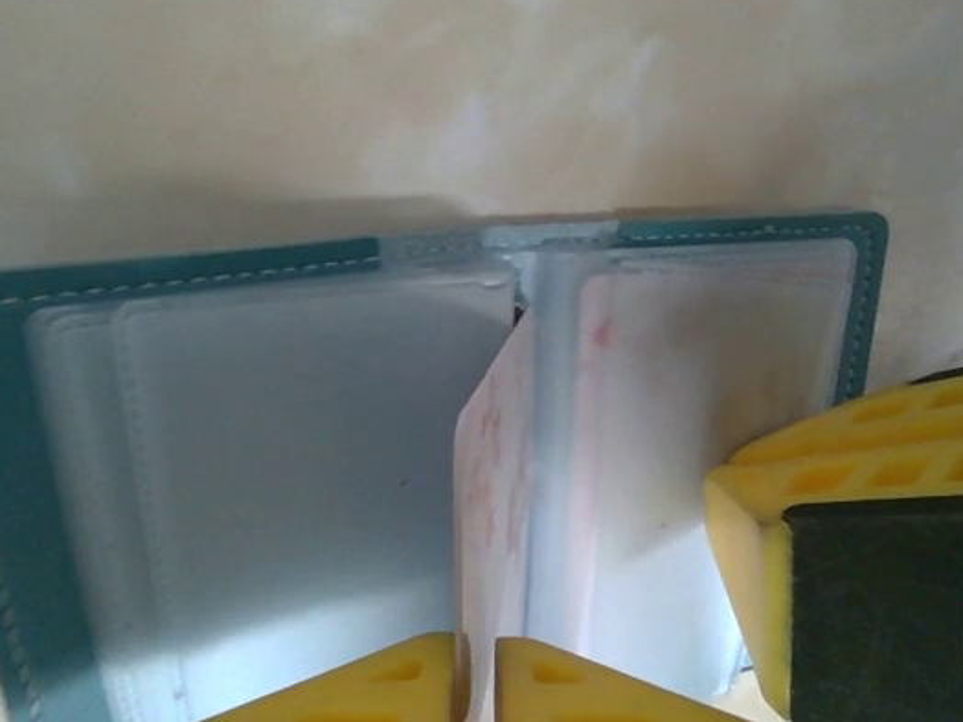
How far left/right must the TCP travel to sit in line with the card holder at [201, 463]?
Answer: 1.7 inches to the left
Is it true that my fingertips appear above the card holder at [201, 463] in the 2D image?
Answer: no
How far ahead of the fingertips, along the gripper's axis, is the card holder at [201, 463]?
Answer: 1.0 inches
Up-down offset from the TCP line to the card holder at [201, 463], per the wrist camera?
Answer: 0.6 inches up
